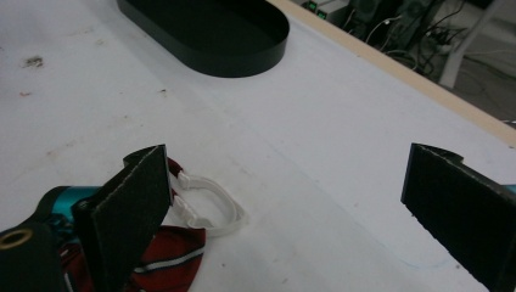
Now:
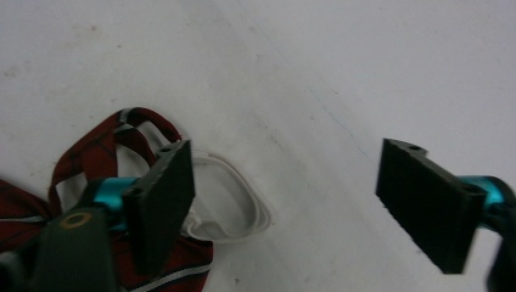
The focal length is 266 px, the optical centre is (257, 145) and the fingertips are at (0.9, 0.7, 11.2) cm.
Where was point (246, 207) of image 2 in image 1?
[227, 214]
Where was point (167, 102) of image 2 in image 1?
[173, 153]
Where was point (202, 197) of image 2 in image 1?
[197, 207]
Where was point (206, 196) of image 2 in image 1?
[199, 208]
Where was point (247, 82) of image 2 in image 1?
[224, 139]
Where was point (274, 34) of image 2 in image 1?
[240, 113]
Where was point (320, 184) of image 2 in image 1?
[278, 196]
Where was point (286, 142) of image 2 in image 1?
[252, 172]
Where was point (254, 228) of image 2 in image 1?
[233, 222]
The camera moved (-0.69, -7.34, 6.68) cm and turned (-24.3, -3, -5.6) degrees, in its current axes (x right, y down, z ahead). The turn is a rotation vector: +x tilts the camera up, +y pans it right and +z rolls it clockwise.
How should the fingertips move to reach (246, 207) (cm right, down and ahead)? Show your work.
Same point in image 1: (227, 214)
Lens distortion: small
Without the rotation = (227, 214) rotated by (24.3, 3, 5.6) degrees = (241, 97)
Disparity in y = 97 − 207 = -110 px
Pixels from centre = 97 − 145 = -48 px
Depth = (focal length × move down − pixels from centre × move ahead) / disparity = (266 × (-7.34) − (-48) × 6.68) / (-110) = (-1952.44 − (-320.64)) / (-110) = -1631.8 / (-110) = 14.8 cm
Right of the camera = (x − centre x) × depth / focal length = (246 − 257) × 14.8 / 266 = -0.6 cm
Down from the camera = (y − centre y) × depth / focal length = (207 − 145) × 14.8 / 266 = 3.4 cm
From the fingertips = (right, down, depth) − fingertips = (-0.6, 3.4, 14.8) − (0.9, 0.7, 11.2) = (-1.5, 2.7, 3.6) cm
Is that point where the fingertips would close? no
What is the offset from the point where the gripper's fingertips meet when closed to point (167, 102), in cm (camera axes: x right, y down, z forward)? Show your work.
Same point in image 1: (173, 153)
Lens distortion: small
Without the rotation = (173, 153) rotated by (24.3, 3, 5.6) degrees = (187, 27)
Disparity in y = 27 − 102 = -75 px
Pixels from centre = 27 − 145 = -118 px
Depth = (focal length × move down − pixels from centre × move ahead) / disparity = (266 × (-7.34) − (-118) × 6.68) / (-75) = (-1952.44 − (-788.24)) / (-75) = -1164.2 / (-75) = 15.5 cm
Right of the camera = (x − centre x) × depth / focal length = (167 − 257) × 15.5 / 266 = -5.2 cm
Down from the camera = (y − centre y) × depth / focal length = (102 − 145) × 15.5 / 266 = -2.5 cm
From the fingertips = (right, down, depth) − fingertips = (-5.2, -2.5, 15.5) − (0.9, 0.7, 11.2) = (-6.1, -3.2, 4.3) cm
Is that point where the fingertips would close? no
